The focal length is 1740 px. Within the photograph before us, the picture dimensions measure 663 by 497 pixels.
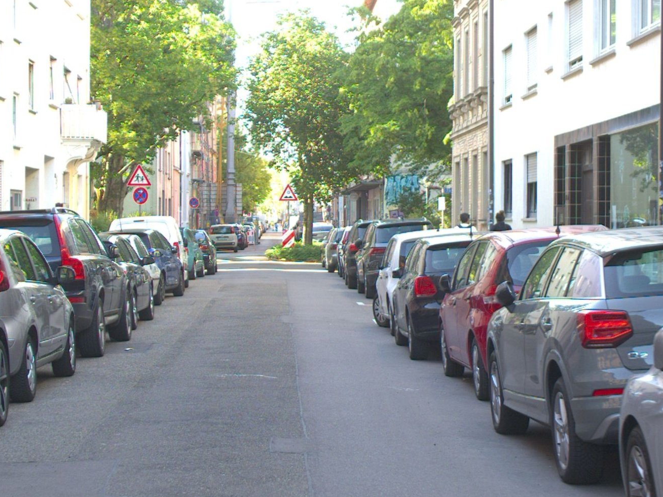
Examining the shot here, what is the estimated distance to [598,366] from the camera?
396 inches

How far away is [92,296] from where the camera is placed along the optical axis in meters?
19.7

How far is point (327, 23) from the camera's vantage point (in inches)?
2985

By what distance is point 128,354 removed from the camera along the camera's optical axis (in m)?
20.3

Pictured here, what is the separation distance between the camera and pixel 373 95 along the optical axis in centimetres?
6045

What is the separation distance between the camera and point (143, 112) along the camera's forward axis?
63033 millimetres

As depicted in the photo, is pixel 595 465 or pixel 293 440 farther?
pixel 293 440

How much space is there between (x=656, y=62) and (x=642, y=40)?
1.13 metres

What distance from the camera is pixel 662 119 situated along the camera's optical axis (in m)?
25.7

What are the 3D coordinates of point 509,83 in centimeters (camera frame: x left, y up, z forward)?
(-452, 418, 4442)

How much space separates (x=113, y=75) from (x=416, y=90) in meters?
11.0

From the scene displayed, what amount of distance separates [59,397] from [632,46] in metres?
15.6

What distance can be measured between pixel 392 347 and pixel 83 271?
5.94 metres

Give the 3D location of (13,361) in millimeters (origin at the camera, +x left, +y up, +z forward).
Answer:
(2430, -861, 13217)

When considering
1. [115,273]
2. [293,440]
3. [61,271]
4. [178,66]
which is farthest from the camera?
[178,66]

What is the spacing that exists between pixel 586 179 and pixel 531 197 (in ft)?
24.2

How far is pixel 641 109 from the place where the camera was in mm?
27513

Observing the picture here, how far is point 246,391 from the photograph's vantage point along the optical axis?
1567cm

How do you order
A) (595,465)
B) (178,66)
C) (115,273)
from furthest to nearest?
(178,66) > (115,273) > (595,465)

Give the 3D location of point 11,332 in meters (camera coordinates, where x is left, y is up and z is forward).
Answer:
(2.49, -0.65, 13.49)

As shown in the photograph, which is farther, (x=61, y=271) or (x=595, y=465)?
(x=61, y=271)

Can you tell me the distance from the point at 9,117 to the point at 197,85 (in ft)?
84.8

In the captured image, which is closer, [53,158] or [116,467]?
[116,467]
